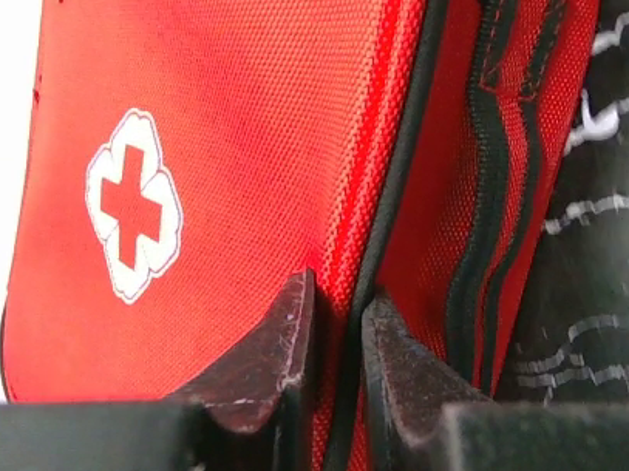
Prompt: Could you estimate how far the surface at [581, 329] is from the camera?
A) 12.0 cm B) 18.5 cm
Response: B

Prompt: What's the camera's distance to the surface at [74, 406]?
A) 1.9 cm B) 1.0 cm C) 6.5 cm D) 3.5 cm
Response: D

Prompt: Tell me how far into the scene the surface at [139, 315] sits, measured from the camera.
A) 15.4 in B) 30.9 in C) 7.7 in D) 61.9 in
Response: C

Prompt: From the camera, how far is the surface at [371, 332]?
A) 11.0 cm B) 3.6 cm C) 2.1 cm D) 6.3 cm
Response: A

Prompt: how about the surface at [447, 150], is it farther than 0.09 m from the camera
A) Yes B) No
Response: A

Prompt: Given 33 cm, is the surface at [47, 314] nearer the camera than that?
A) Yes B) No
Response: A

